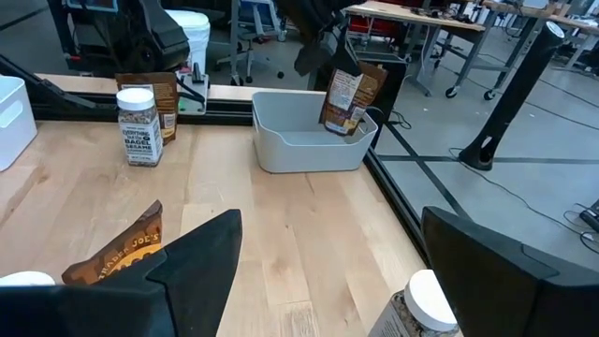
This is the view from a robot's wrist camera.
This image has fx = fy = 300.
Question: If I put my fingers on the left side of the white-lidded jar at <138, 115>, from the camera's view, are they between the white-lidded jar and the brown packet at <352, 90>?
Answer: no

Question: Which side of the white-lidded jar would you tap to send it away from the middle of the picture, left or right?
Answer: right

